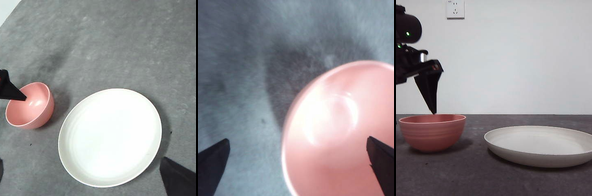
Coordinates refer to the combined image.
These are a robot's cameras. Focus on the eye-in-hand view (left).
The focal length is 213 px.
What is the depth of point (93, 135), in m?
0.430
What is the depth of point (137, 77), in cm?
47.0
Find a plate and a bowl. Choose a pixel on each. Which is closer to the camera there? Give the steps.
Plate: pixel (111, 137), depth: about 41.2 cm
Bowl: pixel (32, 106), depth: about 54.3 cm
Comparison: 41.2 < 54.3
Answer: plate
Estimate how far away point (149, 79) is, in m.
0.454
